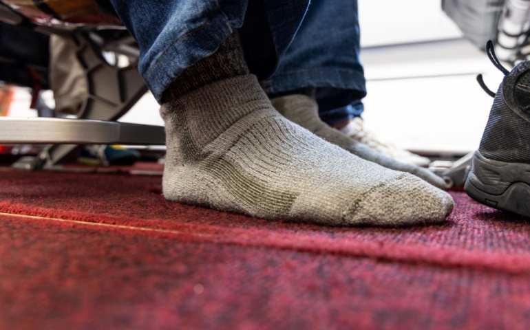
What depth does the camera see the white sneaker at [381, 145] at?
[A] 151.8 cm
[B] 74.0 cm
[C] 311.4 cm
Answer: B
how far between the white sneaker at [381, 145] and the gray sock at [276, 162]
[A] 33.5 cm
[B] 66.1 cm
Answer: A
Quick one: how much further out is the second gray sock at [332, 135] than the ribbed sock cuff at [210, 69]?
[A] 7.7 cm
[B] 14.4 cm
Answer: B
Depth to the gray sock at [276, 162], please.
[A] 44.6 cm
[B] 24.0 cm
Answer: A
